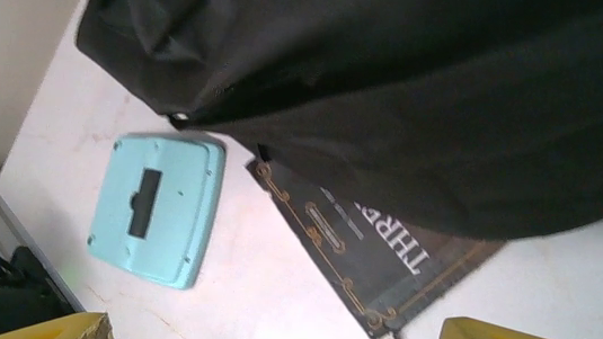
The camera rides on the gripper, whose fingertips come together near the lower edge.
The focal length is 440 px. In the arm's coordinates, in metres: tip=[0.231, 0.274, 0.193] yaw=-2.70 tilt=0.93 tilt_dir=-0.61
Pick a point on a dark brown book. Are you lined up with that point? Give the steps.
Dark brown book: at (362, 262)
Spot straight below the gripper: (458, 325)
Gap right in the image ~ -0.047 m
Gap up in the image ~ 0.034 m
Image right, in the arm's axes = (cos(yaw), sin(yaw)) = (cos(-2.70), sin(-2.70)) = (-0.904, -0.427)
Image up, in the arm's axes = (-sin(yaw), cos(yaw)) = (0.427, -0.904)
Move = gap right * image right + gap up * image up = -0.047 * (-0.904, -0.427) + 0.034 * (0.427, -0.904) = (0.057, -0.011) m
Goal = tip + move = (0.231, 0.274) + (0.057, -0.011) = (0.288, 0.263) m
Distance to move = sqrt(0.057**2 + (-0.011)**2) = 0.058 m
Lined up (within 0.02 m)? 0.058 >= 0.02, so no
